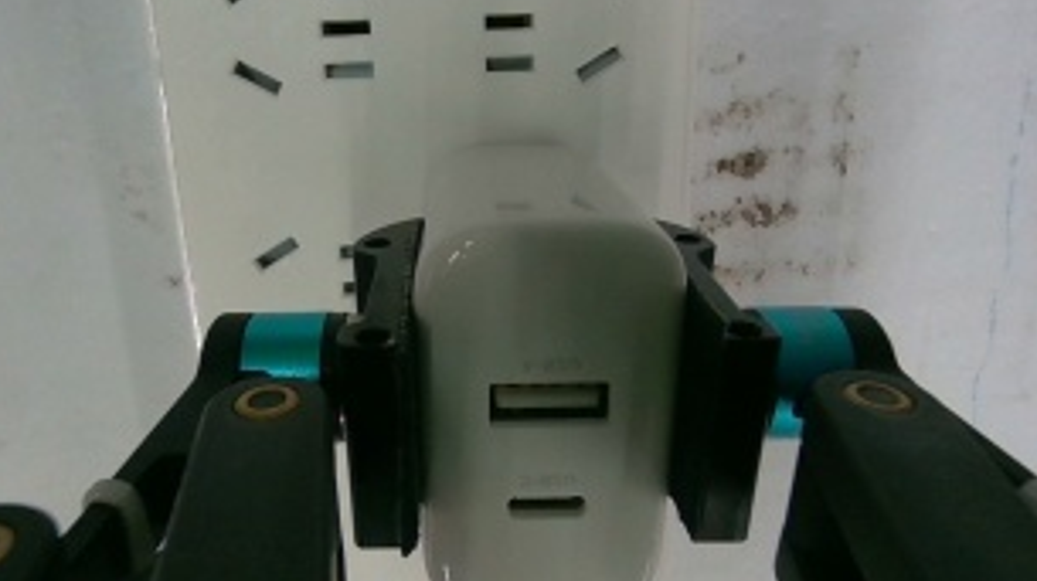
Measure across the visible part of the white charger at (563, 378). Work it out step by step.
True size: about 3.0 cm
Opposite edges: (423, 378), (674, 378)
Apparent size = 674 - 423 = 251 px
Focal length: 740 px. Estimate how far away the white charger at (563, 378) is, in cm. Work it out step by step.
Distance from the camera = focal length * true size / apparent size = 740 * 3.0 / 251 = 8.8 cm
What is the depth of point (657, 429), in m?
0.090
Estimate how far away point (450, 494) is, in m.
0.093
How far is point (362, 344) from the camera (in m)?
0.081
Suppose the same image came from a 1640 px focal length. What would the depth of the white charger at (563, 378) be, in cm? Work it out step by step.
Distance from the camera = focal length * true size / apparent size = 1640 * 3.0 / 251 = 19.6 cm
